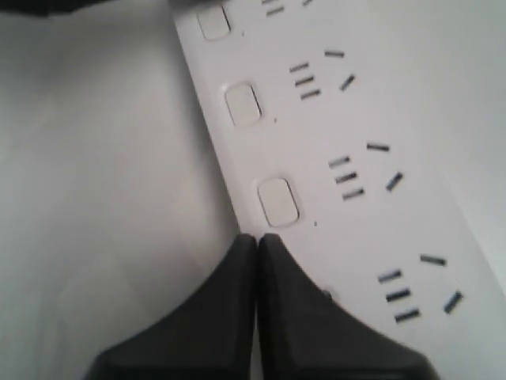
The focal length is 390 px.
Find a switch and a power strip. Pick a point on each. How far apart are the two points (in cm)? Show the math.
Switch: pixel (274, 193), depth ≈ 13.9 cm
Power strip: pixel (329, 169), depth ≈ 13.9 cm
Gap in the image plane ≈ 2.1 cm
Depth gap = 13.9 − 13.9 = 0.0 cm
Total distance = √(gap in the image plane² + depth gap²) = √(2.1² + 0.0²) = 2.1 cm
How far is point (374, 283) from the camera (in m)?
0.13
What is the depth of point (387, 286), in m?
0.13
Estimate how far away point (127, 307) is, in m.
0.16
